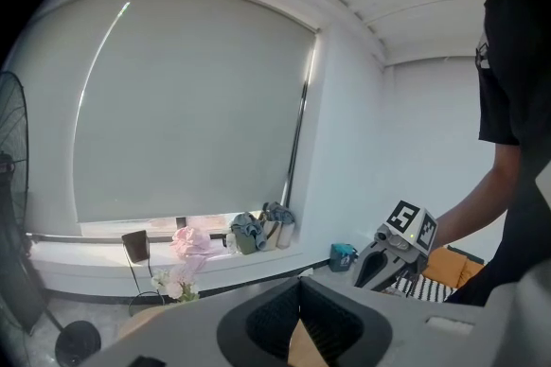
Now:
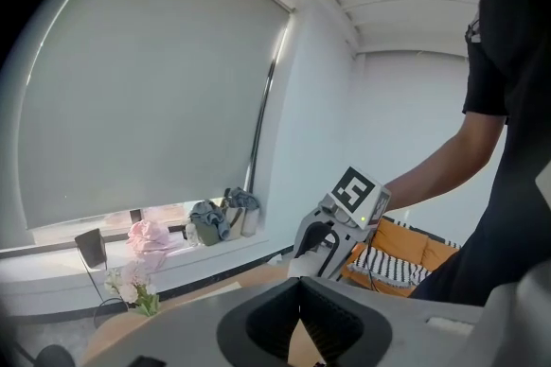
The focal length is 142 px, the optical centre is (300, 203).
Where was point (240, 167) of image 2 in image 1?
[278, 183]
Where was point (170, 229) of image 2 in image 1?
[212, 236]
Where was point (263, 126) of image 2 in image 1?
[299, 144]
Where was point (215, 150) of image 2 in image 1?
[255, 168]
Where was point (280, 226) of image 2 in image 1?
[314, 240]
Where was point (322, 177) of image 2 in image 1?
[357, 194]
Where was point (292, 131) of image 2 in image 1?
[326, 148]
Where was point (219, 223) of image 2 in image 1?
[256, 235]
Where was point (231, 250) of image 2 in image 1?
[266, 260]
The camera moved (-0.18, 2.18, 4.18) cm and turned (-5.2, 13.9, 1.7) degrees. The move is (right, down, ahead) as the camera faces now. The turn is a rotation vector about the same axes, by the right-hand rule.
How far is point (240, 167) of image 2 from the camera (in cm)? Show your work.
Match in image 1: (278, 183)
Lens distortion: small
With the camera's turn undone = (278, 183) rotated by (5.2, -13.9, -1.7) degrees = (239, 169)
Parallax in y = 169 − 167 = 2 px, too small to triangulate
Depth ≈ 117.2 cm
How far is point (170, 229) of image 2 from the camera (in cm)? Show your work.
Match in image 1: (212, 236)
Lens distortion: too large to triangulate
Depth ≈ 87.0 cm
